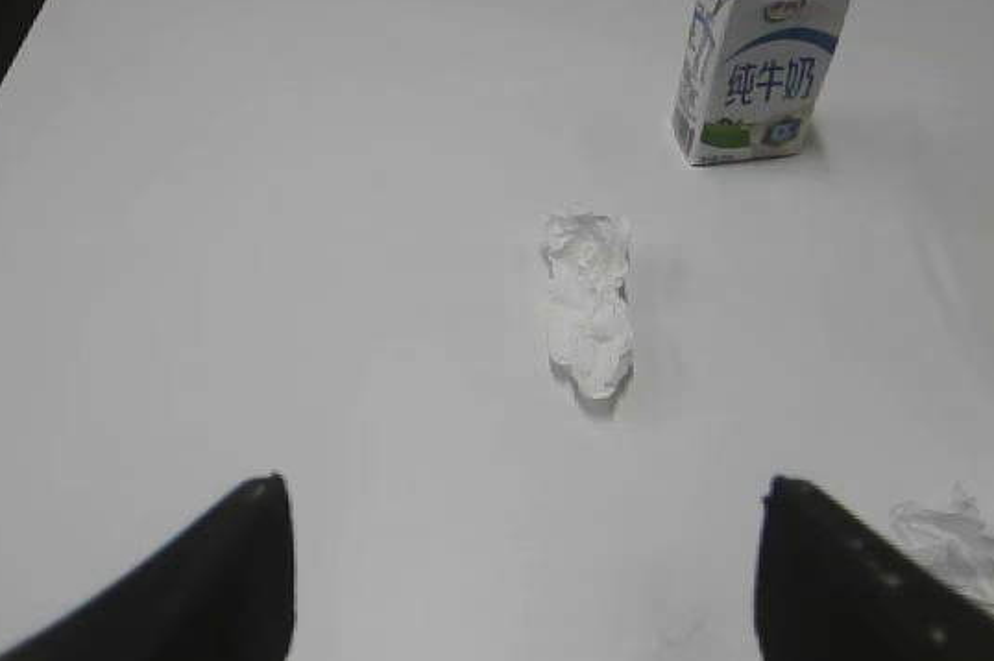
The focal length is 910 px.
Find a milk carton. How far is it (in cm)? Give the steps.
Location: (760, 56)
Edge pixels: (687, 35), (829, 71)
Size in the image = sqrt((829 - 687)^2 + (71 - 35)^2) = 146 px
Physical size ≈ 7.3 cm
Distance from the camera = focal length * physical size / size in the image = 910 * 7.3 / 146 = 45.5 cm
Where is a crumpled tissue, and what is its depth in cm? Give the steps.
Location: (584, 298)
Edge pixels: (546, 310), (627, 306)
Size in the image = sqrt((627 - 546)^2 + (310 - 306)^2) = 81 px
Physical size ≈ 3.7 cm
Distance from the camera = focal length * physical size / size in the image = 910 * 3.7 / 81 = 41.6 cm
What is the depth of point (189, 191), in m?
0.48
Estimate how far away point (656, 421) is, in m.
0.39
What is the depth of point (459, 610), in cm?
33.9
